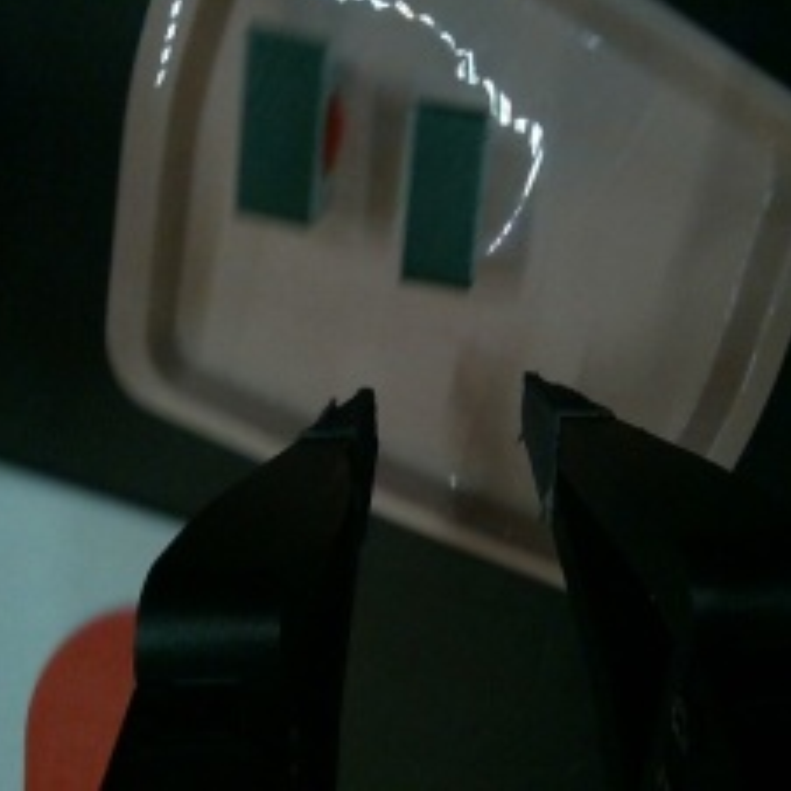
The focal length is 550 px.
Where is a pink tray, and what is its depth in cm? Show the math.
Position in the image: (691, 148)
Edge pixels: (129, 89), (785, 343)
Size in the image = √((785 - 129)² + (343 - 89)²) = 703 px
Real size ≈ 24.7 cm
Distance = focal length × real size / size in the image = 550 × 24.7 / 703 = 19.3 cm
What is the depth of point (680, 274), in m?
0.20
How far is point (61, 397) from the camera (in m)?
0.20
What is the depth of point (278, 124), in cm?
16.5
